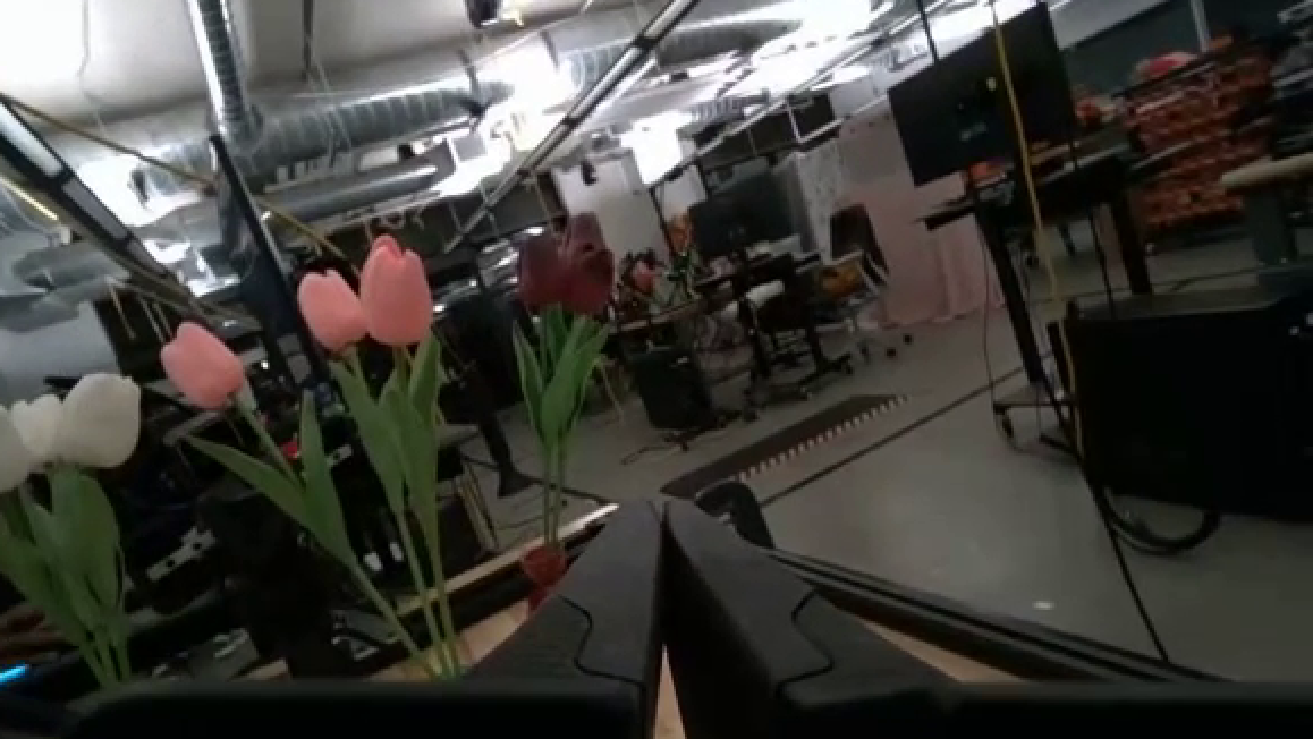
If this photo were flipped vertically, which side of the red vase at (545,561) would the pink tulip at (202,366) appear on, right or left?
Left
If the gripper ignored the item closer to the image's bottom edge, which of the red vase at (545,561) or the pink tulip at (202,366) would it pick?
The pink tulip
Suppose the robot spins its wrist half a turn around the camera's viewing axis. Would the red vase at (545,561) then appear right or left of the pink tulip at (202,366)?
Left
